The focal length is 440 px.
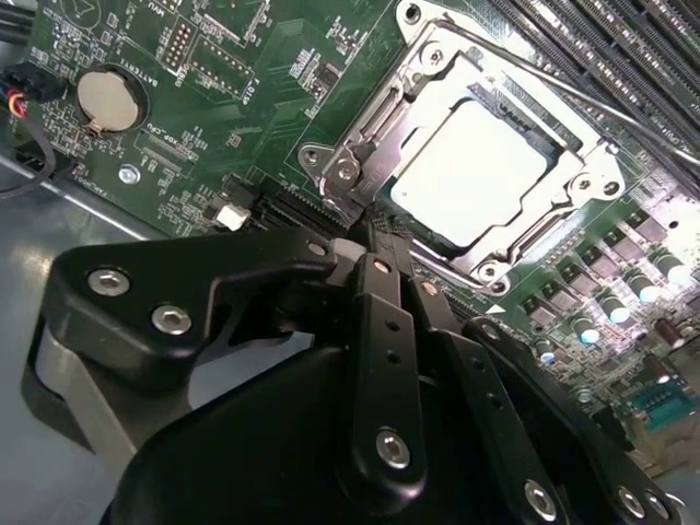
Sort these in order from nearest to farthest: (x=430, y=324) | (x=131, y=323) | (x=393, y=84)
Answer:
1. (x=131, y=323)
2. (x=430, y=324)
3. (x=393, y=84)

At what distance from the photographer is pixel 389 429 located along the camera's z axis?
6.6 centimetres

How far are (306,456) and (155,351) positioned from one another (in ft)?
0.090

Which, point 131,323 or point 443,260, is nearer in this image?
point 131,323

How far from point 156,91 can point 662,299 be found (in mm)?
214

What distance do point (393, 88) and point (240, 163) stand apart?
6.1 centimetres

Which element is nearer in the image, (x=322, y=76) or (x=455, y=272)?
(x=322, y=76)

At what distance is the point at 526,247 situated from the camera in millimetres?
165

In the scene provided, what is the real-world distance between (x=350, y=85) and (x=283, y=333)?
0.084 m

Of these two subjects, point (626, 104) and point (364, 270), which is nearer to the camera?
point (364, 270)

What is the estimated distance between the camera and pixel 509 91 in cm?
13.8

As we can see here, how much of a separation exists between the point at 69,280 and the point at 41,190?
0.115 meters

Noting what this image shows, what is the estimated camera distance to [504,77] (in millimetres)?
136

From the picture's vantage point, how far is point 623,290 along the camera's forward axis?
0.180 m

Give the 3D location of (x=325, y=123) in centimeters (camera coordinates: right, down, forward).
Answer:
(-0.8, -4.7, 14.9)

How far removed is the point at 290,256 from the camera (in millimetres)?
103

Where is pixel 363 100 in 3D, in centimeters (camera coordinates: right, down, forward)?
(0.5, -5.4, 14.5)

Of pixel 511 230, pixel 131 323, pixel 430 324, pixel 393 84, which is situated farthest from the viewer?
pixel 511 230

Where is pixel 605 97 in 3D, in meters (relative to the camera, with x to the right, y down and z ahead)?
(0.083, -0.052, 0.138)

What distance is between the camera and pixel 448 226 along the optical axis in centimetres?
15.9

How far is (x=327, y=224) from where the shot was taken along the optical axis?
0.168 meters

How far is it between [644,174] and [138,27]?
0.585 feet

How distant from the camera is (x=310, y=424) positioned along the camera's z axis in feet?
0.225
